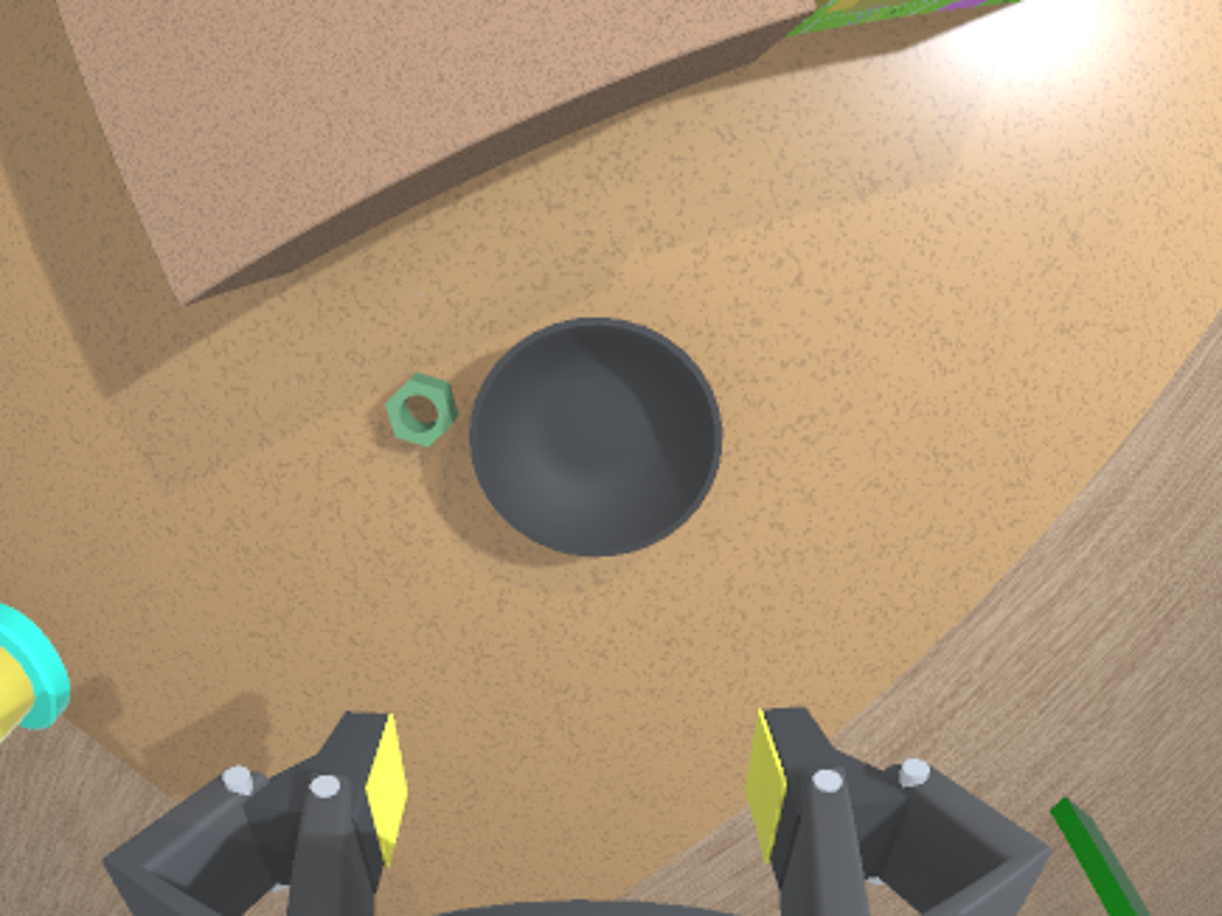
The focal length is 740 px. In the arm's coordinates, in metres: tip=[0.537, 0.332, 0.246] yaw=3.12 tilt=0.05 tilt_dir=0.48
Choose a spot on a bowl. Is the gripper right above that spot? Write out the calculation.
Bowl: pixel (596, 436)
Spot straight below the gripper: (592, 425)
Gap right in the picture ≈ 0.002 m
Gap up in the picture ≈ -0.005 m
Picture right, in the arm's axes = (cos(yaw), sin(yaw)) = (cos(3.12), sin(3.12)) = (-1.000, 0.022)
Picture up, in the arm's axes = (-sin(yaw), cos(yaw)) = (-0.022, -1.000)
Move = gap right × picture right + gap up × picture up = 0.002 × (-1.000, 0.022) + (-0.005) × (-0.022, -1.000) = (-0.002, 0.005) m
Target = tip + move = (0.537, 0.332) + (-0.002, 0.005) = (0.535, 0.337) m
Length of the move = √((-0.002)² + 0.005²) = 0.005 m
Lined up (within 0.02 m)? 0.005 < 0.02, so yes
